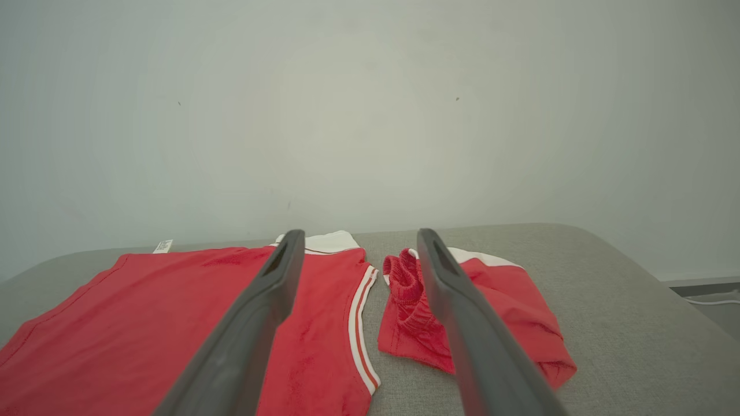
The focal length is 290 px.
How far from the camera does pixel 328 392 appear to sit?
228mm

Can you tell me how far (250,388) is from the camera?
0.215 ft

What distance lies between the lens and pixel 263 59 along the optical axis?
0.533 m

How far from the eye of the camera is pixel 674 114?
1.744 feet

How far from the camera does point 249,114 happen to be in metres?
0.573

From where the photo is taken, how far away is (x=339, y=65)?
53.2 cm

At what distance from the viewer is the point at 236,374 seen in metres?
0.061

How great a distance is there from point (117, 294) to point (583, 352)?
535 mm

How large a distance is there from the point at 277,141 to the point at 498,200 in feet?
1.607

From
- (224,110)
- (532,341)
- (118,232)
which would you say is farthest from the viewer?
(118,232)

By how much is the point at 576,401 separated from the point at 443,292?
0.232 meters

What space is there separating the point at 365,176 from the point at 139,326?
441 mm

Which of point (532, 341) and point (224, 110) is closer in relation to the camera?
point (532, 341)

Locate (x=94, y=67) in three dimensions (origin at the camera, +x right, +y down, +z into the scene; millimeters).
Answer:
(-556, -282, 546)

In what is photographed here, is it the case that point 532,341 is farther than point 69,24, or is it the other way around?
point 69,24

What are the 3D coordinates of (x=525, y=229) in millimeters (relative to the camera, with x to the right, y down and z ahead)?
(262, 39, 470)

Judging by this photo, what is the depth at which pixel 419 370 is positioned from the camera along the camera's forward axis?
243 millimetres

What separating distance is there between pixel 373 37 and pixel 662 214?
745mm

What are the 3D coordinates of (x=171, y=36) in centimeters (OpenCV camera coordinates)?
(-37.3, -32.2, 52.2)

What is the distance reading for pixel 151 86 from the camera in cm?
56.0

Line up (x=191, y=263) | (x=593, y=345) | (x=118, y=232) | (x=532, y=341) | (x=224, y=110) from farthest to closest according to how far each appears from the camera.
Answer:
(x=118, y=232)
(x=224, y=110)
(x=191, y=263)
(x=593, y=345)
(x=532, y=341)

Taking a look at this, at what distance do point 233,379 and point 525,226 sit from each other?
0.513m

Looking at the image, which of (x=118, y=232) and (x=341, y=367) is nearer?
(x=341, y=367)
